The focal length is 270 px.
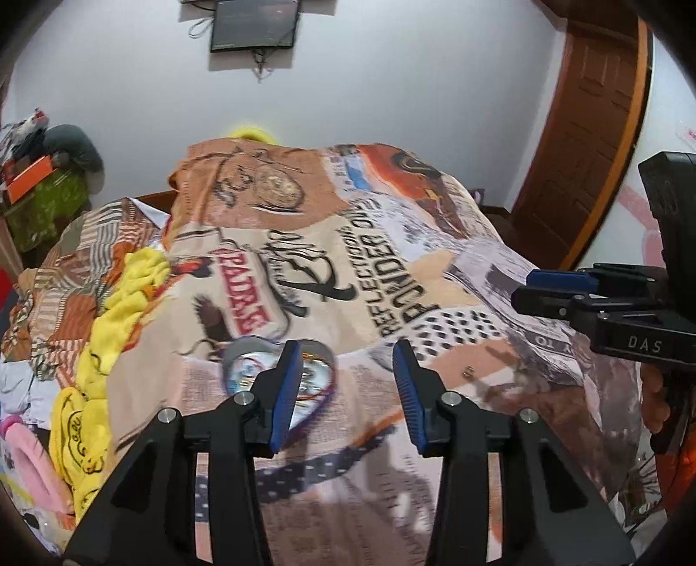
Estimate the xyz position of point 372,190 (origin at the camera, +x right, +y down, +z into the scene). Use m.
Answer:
(0.064, -0.241, 0.686)

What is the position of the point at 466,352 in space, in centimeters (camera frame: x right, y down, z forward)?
(11.4, 6.9, 23.7)

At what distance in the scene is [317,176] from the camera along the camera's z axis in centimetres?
68.8

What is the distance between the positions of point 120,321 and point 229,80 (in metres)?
1.240

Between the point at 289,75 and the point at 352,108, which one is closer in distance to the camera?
the point at 289,75

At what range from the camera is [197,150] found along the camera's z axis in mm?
529

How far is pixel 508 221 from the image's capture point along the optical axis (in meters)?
2.041

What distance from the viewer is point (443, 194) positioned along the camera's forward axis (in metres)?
0.684

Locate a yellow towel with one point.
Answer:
(113, 314)

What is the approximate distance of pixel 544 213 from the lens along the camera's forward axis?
1.638 m

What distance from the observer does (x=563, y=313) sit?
4.52 inches

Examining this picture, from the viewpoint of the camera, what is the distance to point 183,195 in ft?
1.533

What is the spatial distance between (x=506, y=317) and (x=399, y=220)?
0.786 ft

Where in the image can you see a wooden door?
(582, 144)

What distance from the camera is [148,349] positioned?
0.707 ft

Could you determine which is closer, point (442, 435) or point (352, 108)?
point (442, 435)

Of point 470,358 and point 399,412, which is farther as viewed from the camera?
point 470,358

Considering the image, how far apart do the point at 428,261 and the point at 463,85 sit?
1.596m

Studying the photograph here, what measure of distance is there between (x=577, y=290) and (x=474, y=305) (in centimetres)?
15.0
